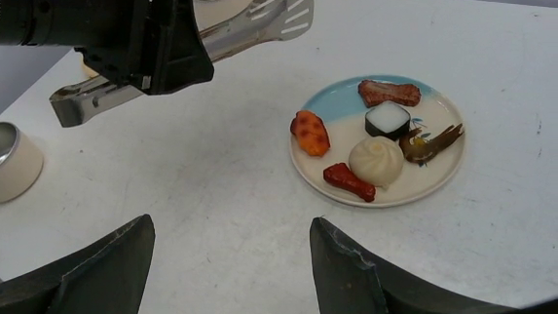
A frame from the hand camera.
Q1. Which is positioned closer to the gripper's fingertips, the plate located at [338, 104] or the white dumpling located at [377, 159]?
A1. The white dumpling.

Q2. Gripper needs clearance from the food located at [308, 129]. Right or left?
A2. Left.

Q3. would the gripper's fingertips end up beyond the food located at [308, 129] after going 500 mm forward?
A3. Yes.

